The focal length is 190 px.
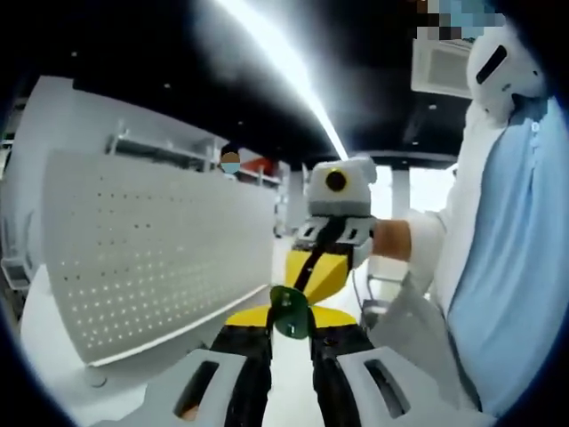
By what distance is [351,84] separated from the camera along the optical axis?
6.656ft

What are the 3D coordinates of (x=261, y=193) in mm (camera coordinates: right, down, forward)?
(-90, -86, 644)

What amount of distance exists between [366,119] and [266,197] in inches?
128.05

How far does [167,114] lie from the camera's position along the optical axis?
7.582ft

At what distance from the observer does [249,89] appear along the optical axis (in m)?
2.328

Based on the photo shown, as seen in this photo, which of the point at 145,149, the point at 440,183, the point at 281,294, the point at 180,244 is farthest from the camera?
the point at 440,183

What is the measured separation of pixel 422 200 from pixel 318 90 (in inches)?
165.30

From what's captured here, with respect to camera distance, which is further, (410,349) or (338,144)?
(338,144)

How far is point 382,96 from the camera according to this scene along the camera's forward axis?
213.5 centimetres

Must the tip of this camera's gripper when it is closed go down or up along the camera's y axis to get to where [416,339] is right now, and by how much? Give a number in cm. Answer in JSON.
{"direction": "down", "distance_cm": 14.2}

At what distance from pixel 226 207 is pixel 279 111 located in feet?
10.416

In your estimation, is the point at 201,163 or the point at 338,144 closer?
the point at 201,163

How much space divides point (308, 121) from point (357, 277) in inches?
131.99

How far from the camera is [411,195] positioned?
4507 millimetres

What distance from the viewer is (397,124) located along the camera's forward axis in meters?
2.845

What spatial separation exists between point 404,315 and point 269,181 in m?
4.339

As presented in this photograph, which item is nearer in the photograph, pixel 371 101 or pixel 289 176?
pixel 371 101

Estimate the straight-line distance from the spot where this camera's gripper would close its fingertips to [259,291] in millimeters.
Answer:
581

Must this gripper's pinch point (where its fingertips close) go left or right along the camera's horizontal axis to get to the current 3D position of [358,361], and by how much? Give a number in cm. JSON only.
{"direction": "right", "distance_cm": 2.7}

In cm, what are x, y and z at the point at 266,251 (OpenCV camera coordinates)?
(-8.1, 12.2, 69.6)

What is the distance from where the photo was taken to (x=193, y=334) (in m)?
0.340

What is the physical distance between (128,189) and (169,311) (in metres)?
0.264

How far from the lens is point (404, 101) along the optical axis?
2088 mm

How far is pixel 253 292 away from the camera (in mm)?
626

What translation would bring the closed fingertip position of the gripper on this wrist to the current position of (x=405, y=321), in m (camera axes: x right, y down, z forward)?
(0.210, 0.131, 0.125)

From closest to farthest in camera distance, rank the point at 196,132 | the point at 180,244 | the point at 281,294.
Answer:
the point at 281,294 < the point at 180,244 < the point at 196,132

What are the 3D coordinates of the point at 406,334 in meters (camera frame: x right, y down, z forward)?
(0.202, 0.196, 0.230)
